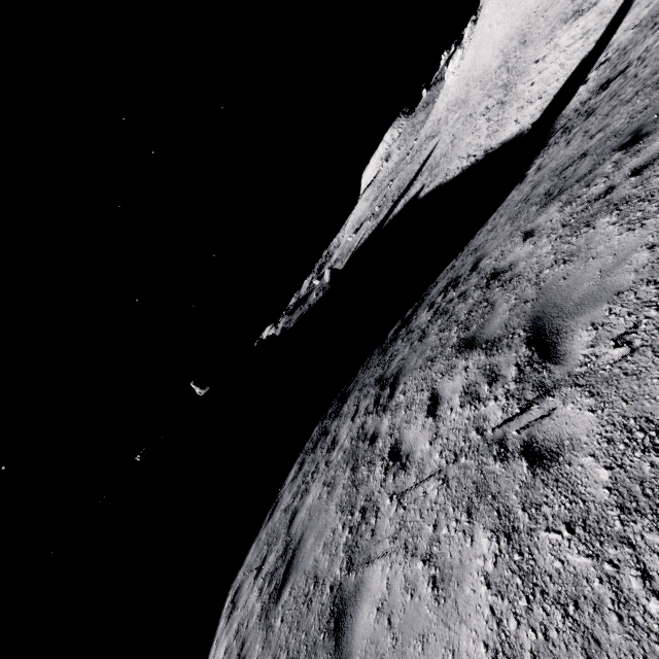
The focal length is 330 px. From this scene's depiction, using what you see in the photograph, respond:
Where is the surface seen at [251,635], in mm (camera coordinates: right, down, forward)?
(-1316, 5186, 5578)

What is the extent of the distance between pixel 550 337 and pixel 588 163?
5.36 metres

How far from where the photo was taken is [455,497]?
132 inches

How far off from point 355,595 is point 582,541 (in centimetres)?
291

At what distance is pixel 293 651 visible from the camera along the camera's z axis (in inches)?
168

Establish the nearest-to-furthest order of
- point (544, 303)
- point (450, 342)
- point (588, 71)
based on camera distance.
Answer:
point (544, 303) < point (450, 342) < point (588, 71)

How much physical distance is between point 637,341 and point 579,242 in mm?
2468

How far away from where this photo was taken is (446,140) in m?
59.5

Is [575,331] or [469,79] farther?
[469,79]

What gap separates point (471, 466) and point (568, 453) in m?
1.10

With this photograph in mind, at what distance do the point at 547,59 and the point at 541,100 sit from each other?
675 cm

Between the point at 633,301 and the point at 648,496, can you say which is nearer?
the point at 648,496

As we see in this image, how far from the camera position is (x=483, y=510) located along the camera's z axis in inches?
115

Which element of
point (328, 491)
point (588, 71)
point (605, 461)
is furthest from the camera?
point (588, 71)

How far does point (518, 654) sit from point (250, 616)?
234 inches

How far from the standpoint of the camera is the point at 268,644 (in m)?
4.93

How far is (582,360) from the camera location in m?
2.92

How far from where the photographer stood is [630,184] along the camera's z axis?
421 cm

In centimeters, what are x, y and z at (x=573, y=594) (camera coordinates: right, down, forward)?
(143, 155, 193)

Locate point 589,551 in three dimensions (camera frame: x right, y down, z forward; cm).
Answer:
(157, 134, 199)

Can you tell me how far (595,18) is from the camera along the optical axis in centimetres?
2458

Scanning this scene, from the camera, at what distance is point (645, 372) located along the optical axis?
7.67 feet
